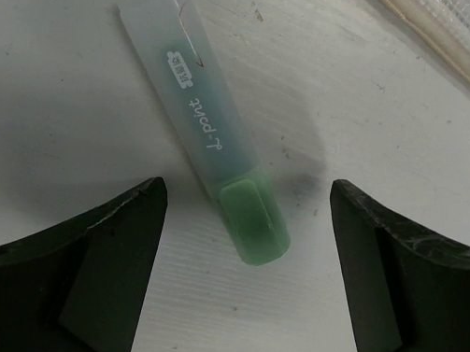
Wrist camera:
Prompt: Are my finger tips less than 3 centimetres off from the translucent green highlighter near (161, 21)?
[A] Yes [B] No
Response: [B]

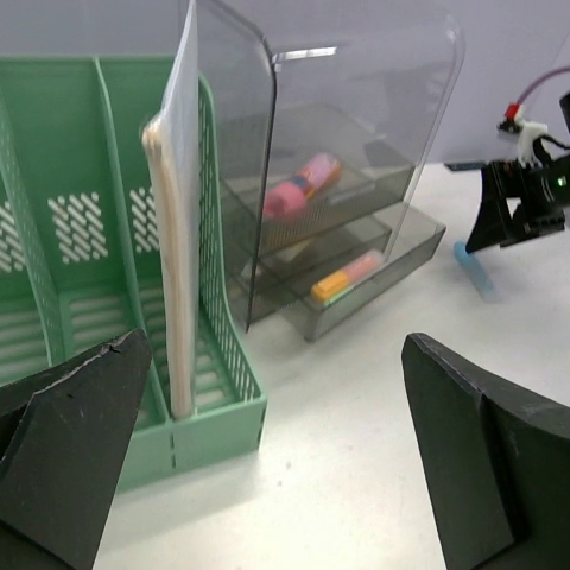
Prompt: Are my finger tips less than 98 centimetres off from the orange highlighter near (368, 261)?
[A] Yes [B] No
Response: [A]

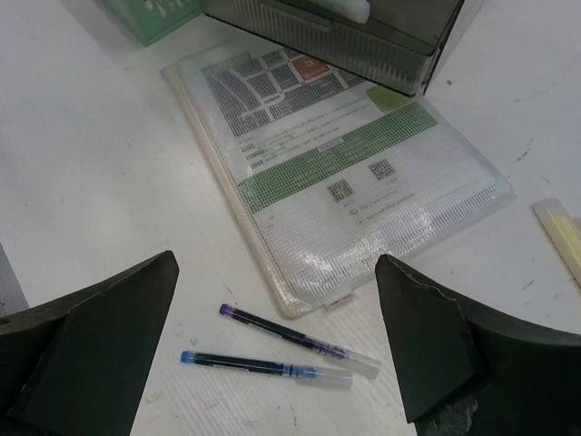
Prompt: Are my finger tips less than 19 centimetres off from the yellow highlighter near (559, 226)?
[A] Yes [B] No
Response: [B]

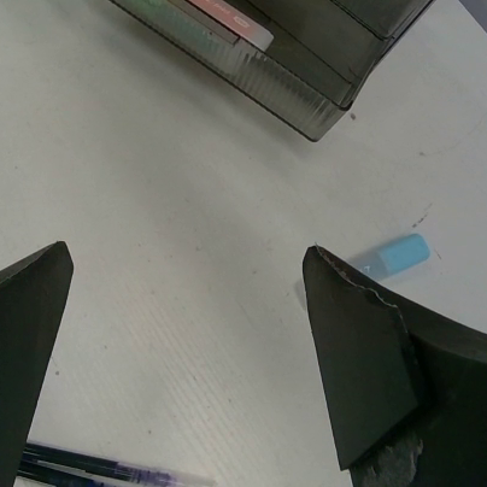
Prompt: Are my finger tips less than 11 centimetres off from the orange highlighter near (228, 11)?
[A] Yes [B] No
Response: [B]

